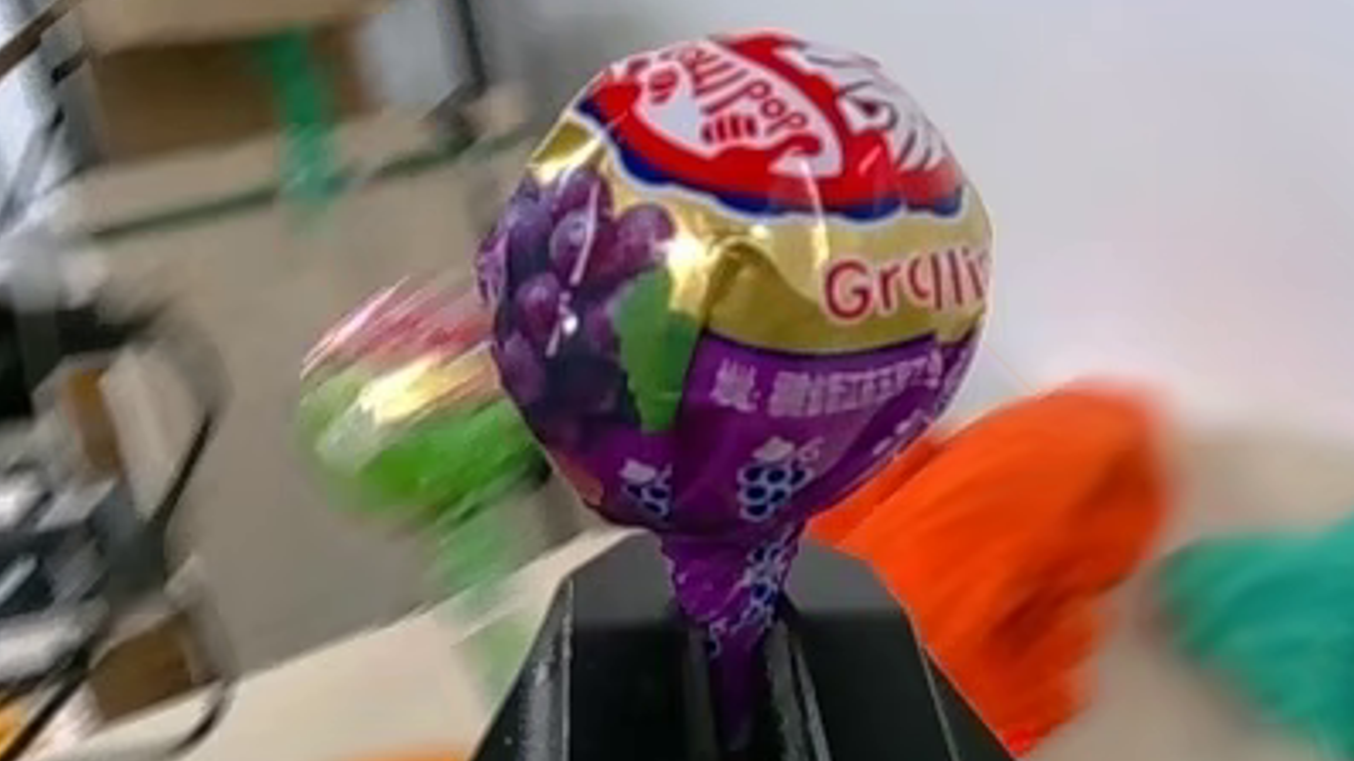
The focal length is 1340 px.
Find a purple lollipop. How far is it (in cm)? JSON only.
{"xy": [741, 284], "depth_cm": 7.0}
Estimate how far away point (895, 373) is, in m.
0.07
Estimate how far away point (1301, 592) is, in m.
0.55
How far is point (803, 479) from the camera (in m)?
0.07
